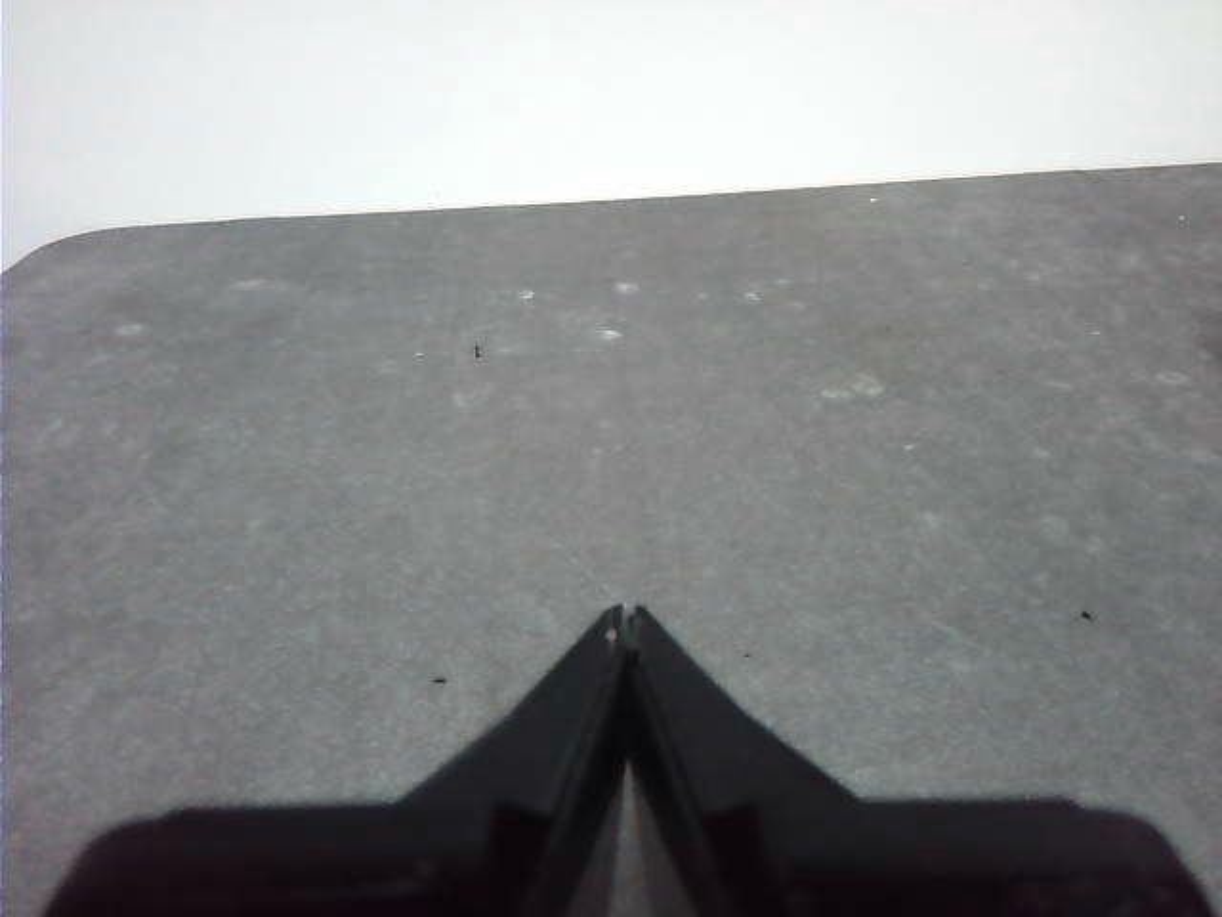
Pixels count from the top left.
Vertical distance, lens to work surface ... 21.3 cm
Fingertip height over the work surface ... 11.8 cm
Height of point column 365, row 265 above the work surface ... 0.0 cm
